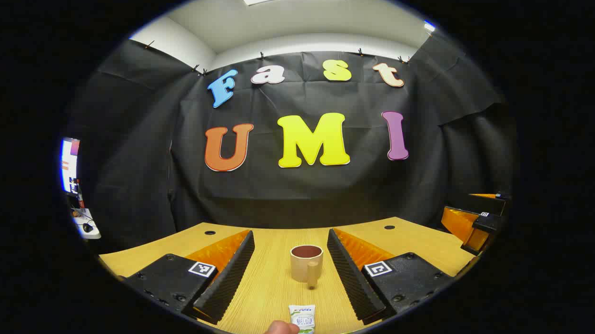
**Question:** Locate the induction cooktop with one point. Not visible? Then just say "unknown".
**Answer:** unknown

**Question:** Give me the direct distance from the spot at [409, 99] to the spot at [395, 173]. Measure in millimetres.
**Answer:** 563

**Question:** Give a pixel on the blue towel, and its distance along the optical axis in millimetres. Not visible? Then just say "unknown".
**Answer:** unknown

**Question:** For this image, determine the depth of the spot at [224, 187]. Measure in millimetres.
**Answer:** 671

